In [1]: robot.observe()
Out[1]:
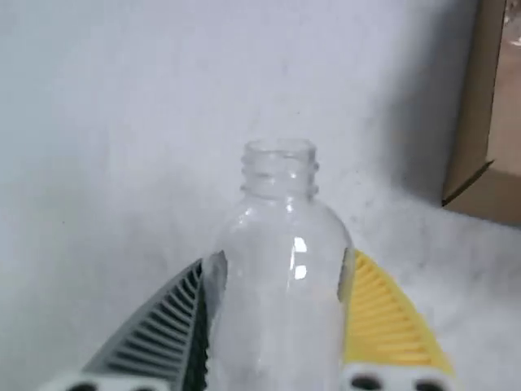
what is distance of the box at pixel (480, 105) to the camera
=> It's about 7.0 inches away.
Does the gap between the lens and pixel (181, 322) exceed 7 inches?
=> No
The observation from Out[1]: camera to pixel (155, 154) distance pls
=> Estimated at 8.7 inches.
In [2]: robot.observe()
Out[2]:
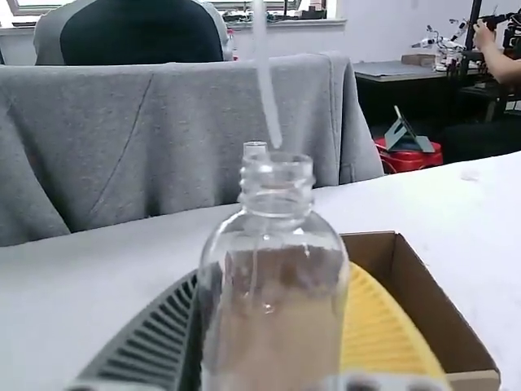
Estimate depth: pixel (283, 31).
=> The camera is 82.0 inches from pixel (283, 31).
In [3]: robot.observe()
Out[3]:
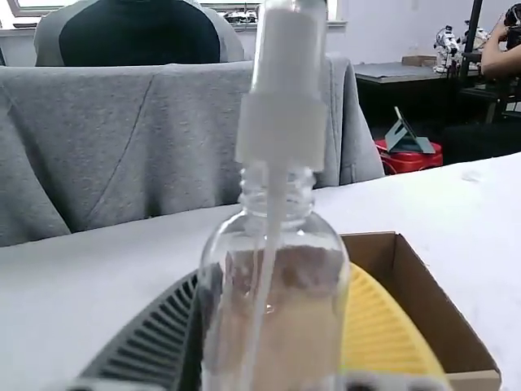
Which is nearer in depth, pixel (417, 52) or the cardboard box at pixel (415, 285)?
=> Pretty sure it's the cardboard box at pixel (415, 285).
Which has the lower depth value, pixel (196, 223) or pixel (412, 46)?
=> Pixel (196, 223) is the nearer one.
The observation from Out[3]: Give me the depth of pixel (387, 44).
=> About 88.2 inches.
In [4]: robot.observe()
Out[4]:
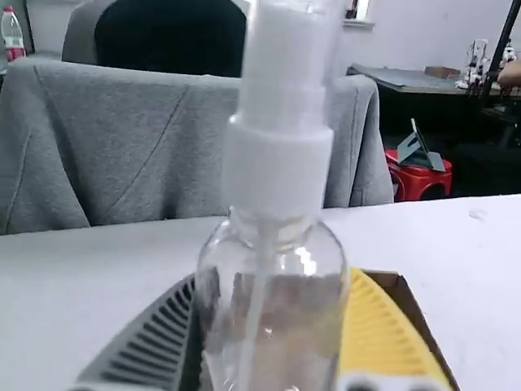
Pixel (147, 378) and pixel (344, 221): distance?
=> About 18.4 inches, straight-line.
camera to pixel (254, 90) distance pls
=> Its depth is about 4.2 inches.
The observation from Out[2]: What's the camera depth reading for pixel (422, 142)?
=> It's 64.3 inches away.
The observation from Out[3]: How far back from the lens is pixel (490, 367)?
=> Maybe 8.1 inches.
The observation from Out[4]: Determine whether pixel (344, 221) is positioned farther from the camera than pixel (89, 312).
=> Yes
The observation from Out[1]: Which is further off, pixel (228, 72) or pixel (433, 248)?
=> Pixel (228, 72) is the more distant one.
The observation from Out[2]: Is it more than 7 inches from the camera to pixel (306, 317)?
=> No
